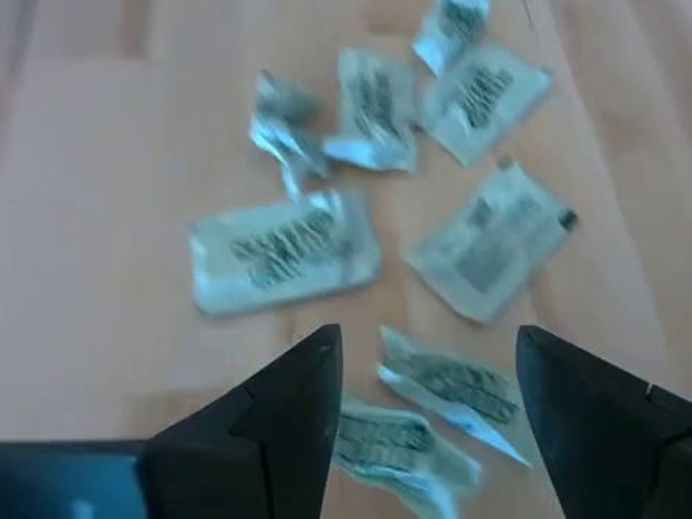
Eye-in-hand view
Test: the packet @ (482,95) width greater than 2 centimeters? yes
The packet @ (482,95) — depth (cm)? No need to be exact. 19 centimeters
